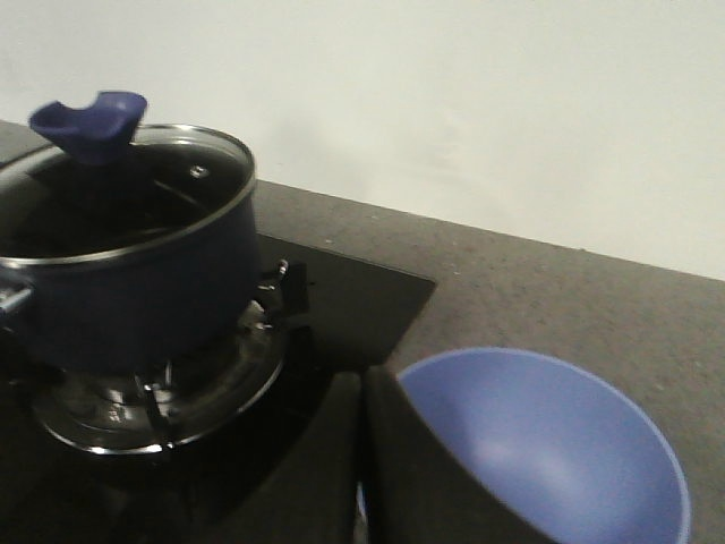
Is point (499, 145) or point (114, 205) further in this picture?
point (499, 145)

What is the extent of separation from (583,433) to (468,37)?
0.327 m

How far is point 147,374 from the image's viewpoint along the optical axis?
322mm

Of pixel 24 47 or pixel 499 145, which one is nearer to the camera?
pixel 499 145

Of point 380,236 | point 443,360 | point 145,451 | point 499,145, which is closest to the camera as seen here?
point 443,360

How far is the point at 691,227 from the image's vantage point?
0.471 m

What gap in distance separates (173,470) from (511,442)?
20.2 cm

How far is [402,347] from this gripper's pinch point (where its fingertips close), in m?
0.315

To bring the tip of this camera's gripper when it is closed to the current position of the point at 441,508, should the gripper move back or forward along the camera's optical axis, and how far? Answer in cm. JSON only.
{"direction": "back", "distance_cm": 5.0}

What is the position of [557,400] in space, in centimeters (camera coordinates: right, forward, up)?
(10.6, 31.0, -7.8)

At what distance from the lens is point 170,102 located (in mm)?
657

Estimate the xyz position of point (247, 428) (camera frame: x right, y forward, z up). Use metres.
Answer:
(-0.078, 0.362, -0.110)

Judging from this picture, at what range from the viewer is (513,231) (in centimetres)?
55.0

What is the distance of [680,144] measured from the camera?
17.32 inches

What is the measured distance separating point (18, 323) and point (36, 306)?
2.6 centimetres

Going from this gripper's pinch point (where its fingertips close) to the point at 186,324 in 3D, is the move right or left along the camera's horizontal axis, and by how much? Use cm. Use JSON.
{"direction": "left", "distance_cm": 10.4}

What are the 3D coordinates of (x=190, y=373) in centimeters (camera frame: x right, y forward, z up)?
(-11.6, 36.7, -7.5)

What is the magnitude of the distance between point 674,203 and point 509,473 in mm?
284

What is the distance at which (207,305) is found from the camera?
1.055ft

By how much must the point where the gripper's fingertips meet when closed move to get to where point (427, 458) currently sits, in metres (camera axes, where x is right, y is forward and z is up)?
(0.008, -0.038, 0.004)

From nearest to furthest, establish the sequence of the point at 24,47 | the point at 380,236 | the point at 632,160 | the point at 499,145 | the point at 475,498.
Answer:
the point at 475,498 < the point at 632,160 < the point at 499,145 < the point at 380,236 < the point at 24,47

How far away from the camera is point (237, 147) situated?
1.223ft

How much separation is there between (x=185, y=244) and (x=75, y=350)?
0.089 metres

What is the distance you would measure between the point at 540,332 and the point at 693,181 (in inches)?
6.89

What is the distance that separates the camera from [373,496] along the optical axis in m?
0.087

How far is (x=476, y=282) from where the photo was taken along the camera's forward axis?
49.2cm
